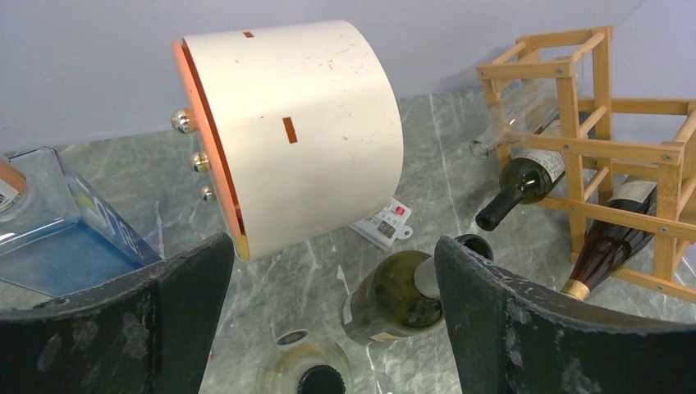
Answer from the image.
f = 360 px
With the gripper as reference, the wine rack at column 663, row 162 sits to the right.
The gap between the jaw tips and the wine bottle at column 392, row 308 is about seventeen centimetres.
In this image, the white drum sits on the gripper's left.
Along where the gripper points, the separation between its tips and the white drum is sixteen centimetres.
